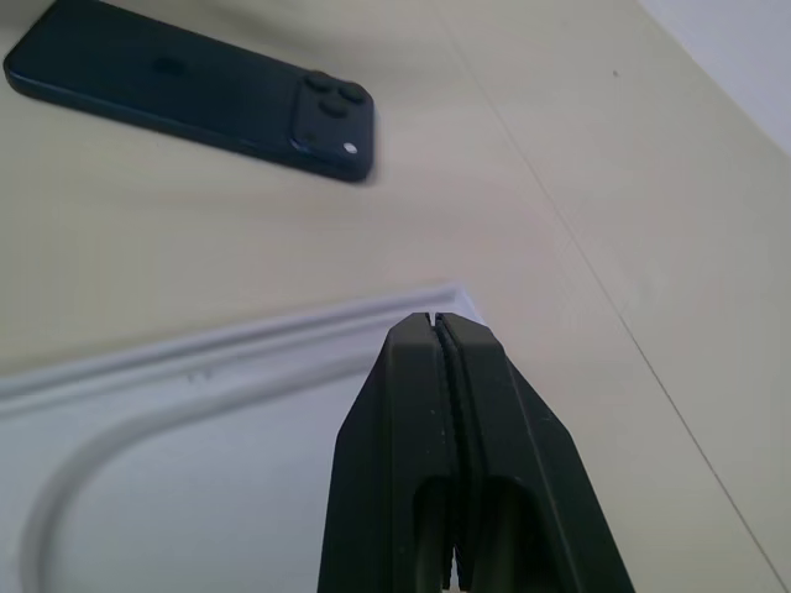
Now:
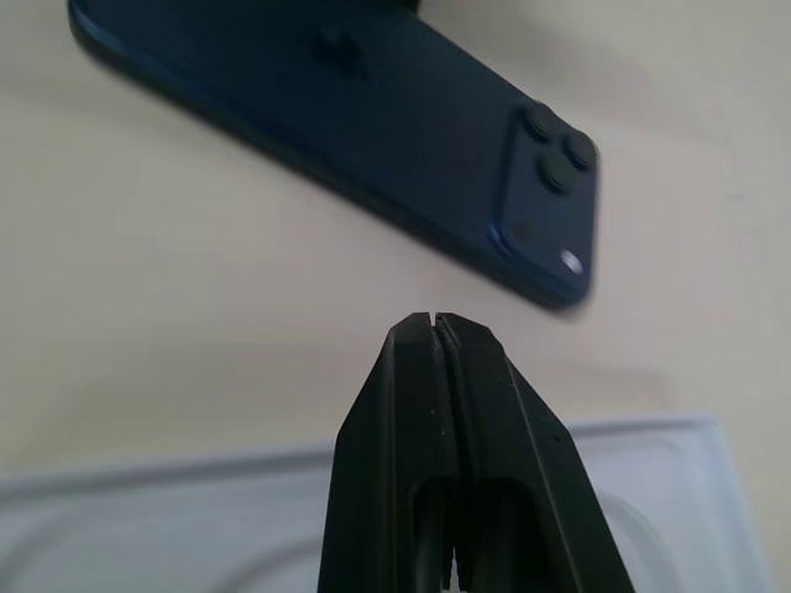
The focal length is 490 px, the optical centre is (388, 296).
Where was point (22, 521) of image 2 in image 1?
out of view
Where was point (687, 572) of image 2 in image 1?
hidden
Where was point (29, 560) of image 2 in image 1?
out of view
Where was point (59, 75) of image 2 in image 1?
out of view
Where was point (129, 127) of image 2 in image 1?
out of view
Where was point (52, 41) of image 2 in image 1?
out of view
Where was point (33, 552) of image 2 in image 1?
out of view
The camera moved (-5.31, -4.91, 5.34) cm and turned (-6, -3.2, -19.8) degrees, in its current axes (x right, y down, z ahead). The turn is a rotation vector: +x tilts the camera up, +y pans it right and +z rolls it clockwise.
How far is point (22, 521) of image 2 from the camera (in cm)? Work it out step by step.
Match in image 1: out of view, so can't triangulate
Depth by eye: about 7.9 cm
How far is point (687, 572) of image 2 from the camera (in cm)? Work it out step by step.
Match in image 1: hidden, so can't triangulate
Depth by eye: about 12.7 cm
